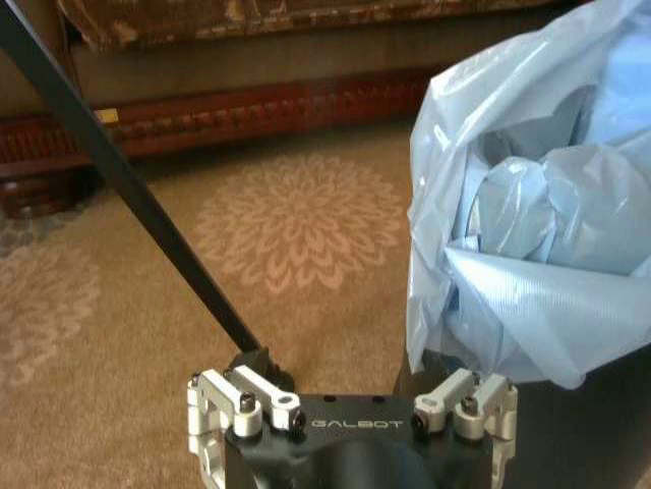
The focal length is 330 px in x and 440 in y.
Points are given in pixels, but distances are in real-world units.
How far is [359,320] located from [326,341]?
61 millimetres

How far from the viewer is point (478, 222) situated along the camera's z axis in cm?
20.7

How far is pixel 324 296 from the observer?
54.9 cm

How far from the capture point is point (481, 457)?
0.368 feet

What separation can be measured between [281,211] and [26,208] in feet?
1.80

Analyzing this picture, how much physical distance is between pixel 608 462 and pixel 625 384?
0.06m

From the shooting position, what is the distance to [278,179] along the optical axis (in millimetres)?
823

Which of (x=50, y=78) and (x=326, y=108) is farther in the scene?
(x=326, y=108)

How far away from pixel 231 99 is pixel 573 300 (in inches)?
28.55

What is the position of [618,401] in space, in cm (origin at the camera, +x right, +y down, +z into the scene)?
(19.7, 7.9, 22.5)

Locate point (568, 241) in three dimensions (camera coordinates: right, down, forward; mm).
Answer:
(131, -3, 182)

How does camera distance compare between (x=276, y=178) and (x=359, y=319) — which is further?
(x=276, y=178)

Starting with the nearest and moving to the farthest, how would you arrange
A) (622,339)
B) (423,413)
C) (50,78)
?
(423,413)
(622,339)
(50,78)

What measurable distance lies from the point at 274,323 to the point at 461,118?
0.36m

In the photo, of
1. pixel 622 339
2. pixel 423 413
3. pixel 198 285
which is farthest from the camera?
pixel 198 285

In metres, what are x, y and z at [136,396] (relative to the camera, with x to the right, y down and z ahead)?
(-0.250, 0.144, 0.425)

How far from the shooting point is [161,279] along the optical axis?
0.57 metres

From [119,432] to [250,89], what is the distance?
1.889 ft

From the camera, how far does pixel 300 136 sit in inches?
39.60

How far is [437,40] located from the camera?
0.87 metres

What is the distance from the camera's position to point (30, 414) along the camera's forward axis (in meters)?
0.41

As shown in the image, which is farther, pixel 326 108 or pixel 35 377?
pixel 326 108

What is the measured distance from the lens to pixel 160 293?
1.806 ft
